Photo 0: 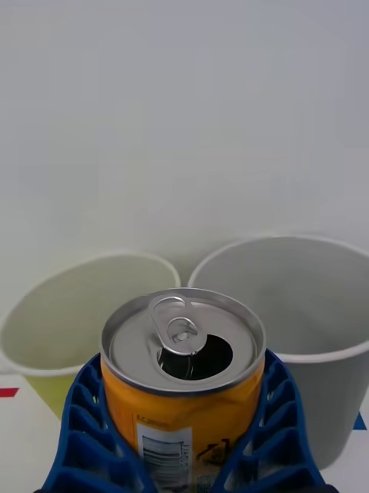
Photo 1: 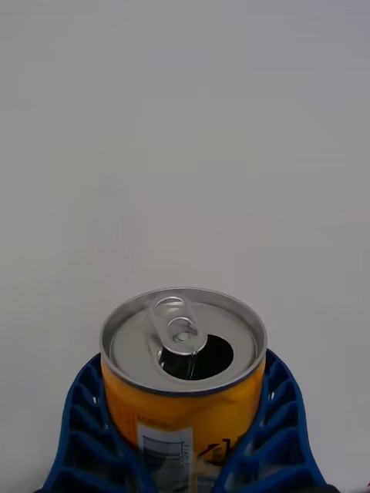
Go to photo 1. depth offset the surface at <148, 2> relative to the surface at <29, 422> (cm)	-6.3
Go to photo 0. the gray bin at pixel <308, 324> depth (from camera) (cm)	41.9
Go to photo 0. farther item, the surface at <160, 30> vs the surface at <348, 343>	surface at <348, 343>
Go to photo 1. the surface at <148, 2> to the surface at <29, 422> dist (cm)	28.3
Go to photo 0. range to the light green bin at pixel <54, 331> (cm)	40.3
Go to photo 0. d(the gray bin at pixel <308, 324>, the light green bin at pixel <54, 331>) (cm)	34.8
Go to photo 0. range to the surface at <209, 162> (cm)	36.0
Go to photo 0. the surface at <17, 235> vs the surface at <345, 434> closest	surface at <345, 434>
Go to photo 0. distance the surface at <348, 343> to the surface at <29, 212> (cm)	44.5
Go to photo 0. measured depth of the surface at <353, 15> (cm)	28.6
